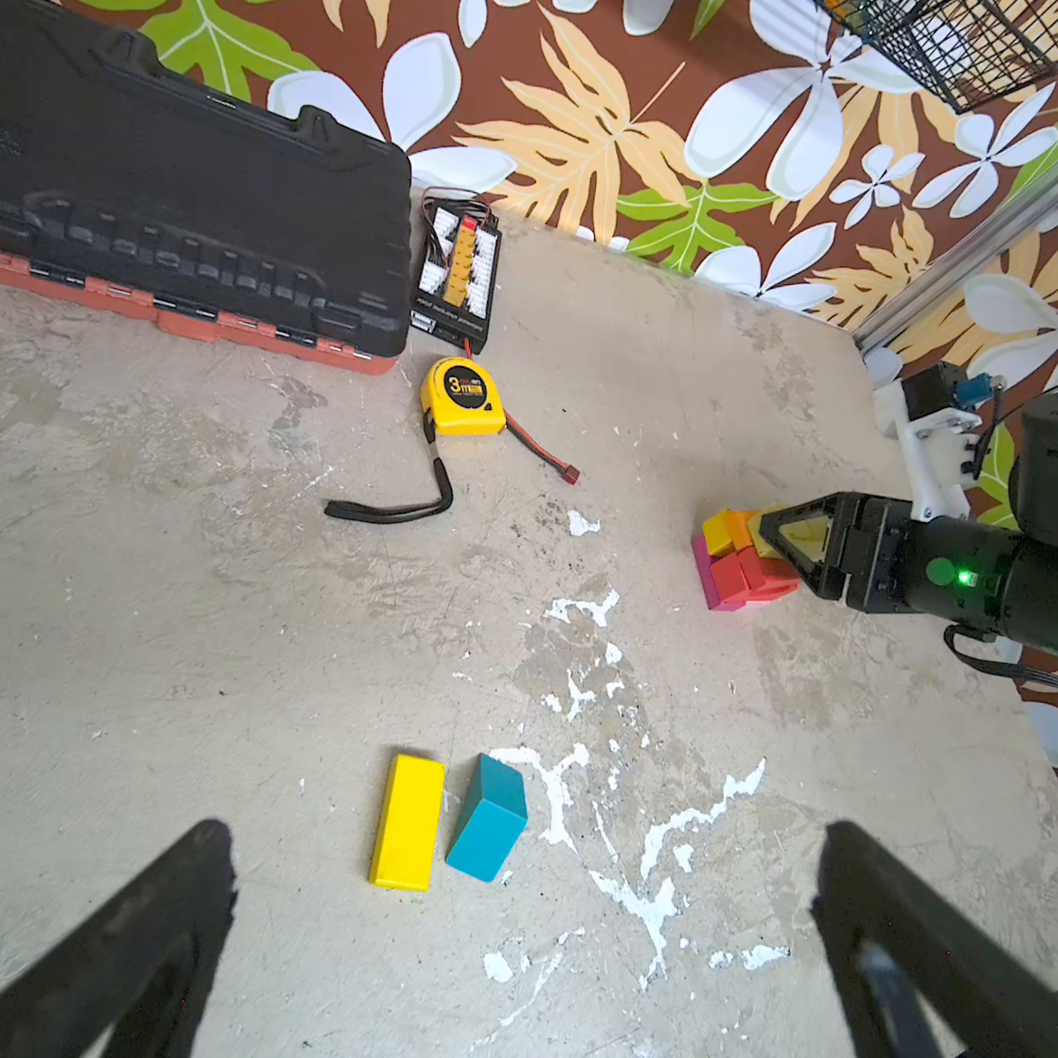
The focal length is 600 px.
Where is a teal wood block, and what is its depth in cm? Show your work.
Pixel: (496, 809)
Edges: (461, 810), (523, 831)
Span in pixels = √((523 − 461)² + (831 − 810)²) = 65 px
Physical span ≈ 3.5 cm
Distance from the camera = focal length × physical span ÷ span in pixels = 600 × 3.5 ÷ 65 = 32.3 cm
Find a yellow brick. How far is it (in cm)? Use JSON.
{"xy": [402, 861], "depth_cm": 30.0}
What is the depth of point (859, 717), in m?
0.521
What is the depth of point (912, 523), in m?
0.366
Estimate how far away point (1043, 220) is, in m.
0.730
